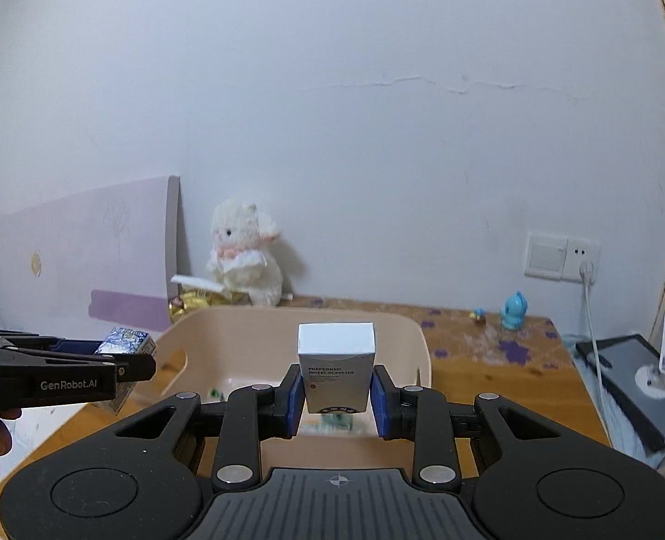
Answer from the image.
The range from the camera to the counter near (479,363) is five hundred six millimetres.
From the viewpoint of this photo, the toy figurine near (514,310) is five hundred eighty-eight millimetres away.
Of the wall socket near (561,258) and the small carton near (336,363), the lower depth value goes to the small carton.
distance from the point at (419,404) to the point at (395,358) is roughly three hundred forty-seven millimetres
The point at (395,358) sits four hundred twenty-one millimetres from the camera.
